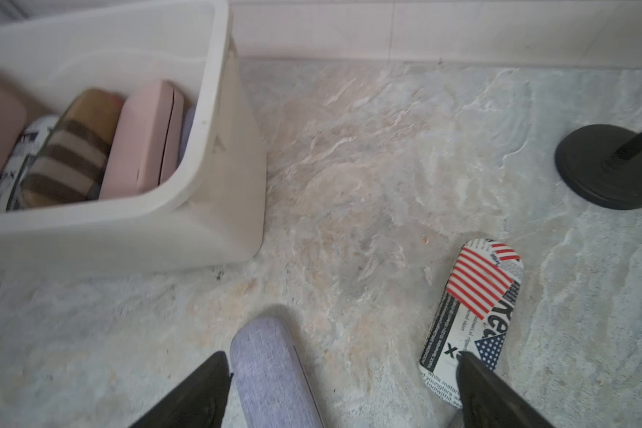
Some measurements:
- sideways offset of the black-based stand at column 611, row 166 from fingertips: right 32.9cm
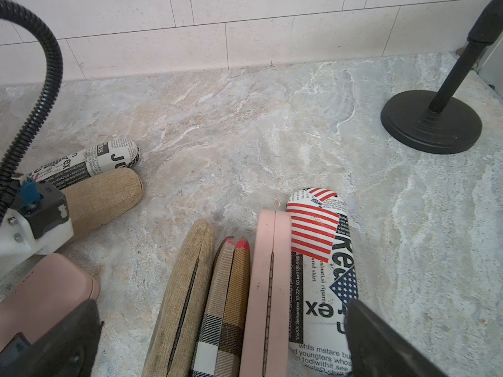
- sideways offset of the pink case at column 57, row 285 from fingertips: left 16.9cm
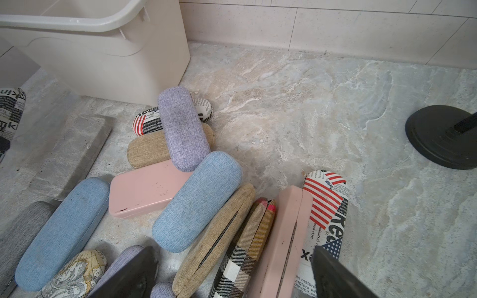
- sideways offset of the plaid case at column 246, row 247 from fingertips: right 1.7cm
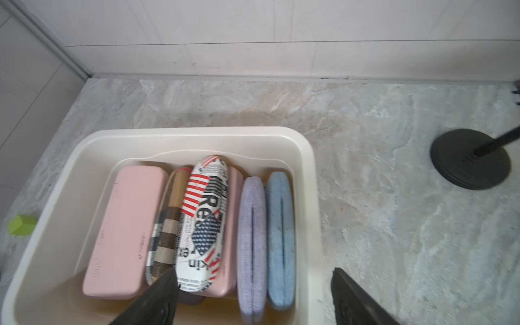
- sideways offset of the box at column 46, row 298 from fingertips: left 24.2cm
